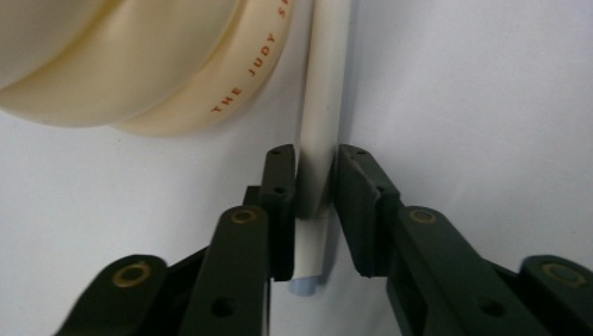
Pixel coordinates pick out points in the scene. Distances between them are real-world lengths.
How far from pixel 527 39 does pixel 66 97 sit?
12.8cm

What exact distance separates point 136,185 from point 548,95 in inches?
6.27

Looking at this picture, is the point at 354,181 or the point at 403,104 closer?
the point at 354,181

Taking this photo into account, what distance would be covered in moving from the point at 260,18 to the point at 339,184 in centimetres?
5.4

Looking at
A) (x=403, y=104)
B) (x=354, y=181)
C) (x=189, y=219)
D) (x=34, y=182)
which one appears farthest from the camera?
(x=34, y=182)

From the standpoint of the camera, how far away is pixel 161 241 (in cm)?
13.3

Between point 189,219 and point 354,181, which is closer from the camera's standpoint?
point 354,181

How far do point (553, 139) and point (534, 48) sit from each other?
2.8 centimetres

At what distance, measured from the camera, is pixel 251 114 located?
12.0 cm

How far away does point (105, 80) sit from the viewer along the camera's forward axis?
0.065m

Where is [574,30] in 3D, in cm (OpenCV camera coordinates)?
(8.2, -4.1, 9.0)

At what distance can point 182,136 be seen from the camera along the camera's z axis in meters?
0.130

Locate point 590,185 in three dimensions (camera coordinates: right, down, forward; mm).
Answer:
(87, 5, 89)

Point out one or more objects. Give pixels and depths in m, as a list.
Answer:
- slim white stick (322, 126): 0.095 m

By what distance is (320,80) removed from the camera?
0.096 m

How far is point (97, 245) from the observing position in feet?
0.475

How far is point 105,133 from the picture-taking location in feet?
0.467

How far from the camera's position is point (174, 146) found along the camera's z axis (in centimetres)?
13.1
